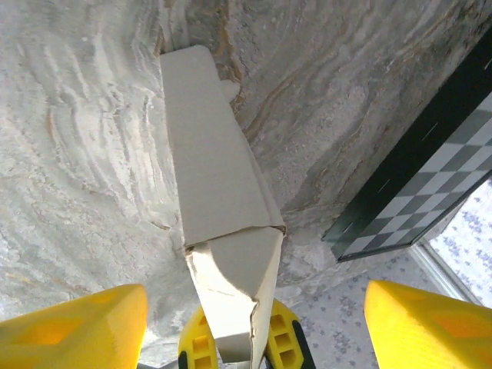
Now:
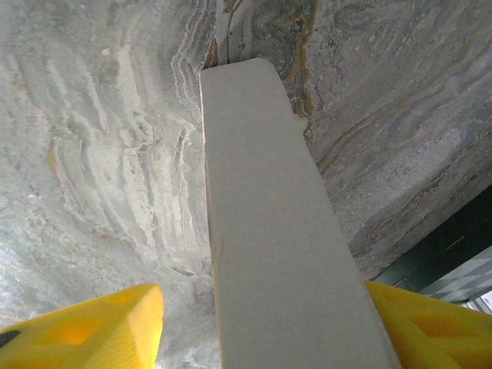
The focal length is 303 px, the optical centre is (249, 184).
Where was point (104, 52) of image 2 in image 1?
[83, 39]
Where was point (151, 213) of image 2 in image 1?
[129, 169]
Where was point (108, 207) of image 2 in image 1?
[94, 165]
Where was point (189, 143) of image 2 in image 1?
[152, 106]
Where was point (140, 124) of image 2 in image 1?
[113, 93]
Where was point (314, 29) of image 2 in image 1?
[230, 15]
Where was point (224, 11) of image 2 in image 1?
[165, 7]
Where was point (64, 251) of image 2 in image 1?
[60, 207]
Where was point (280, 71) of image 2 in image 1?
[211, 47]
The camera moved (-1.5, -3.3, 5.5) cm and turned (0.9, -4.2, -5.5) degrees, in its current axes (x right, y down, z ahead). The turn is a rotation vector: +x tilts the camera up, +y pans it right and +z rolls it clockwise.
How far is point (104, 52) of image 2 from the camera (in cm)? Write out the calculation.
Match in image 1: (83, 39)
Lens distortion: small
Without the rotation = (83, 39) rotated by (-0.9, 4.2, 5.5) degrees = (125, 36)
Shift in x = 125 - 104 = 21 px
Pixels from centre = 125 - 249 = -124 px
Depth = (focal length · move right - pixels from centre · move ahead) / shift = (303 · (-1.5) - (-124) · 5.5) / 21 = (-454.5 - (-682)) / 21 = 227.5 / 21 = 10.8 cm
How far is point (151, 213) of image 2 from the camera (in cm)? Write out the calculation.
Match in image 1: (129, 169)
Lens distortion: small
Without the rotation = (129, 169) rotated by (-0.9, 4.2, 5.5) degrees = (156, 164)
Shift in y = 164 - 213 = -49 px
Pixels from centre = 164 - 184 = -20 px
Depth = (focal length · move down - pixels from centre · move ahead) / shift = (303 · (-3.3) - (-20) · 5.5) / (-49) = (-999.9 - (-110)) / (-49) = -889.9 / (-49) = 18.2 cm
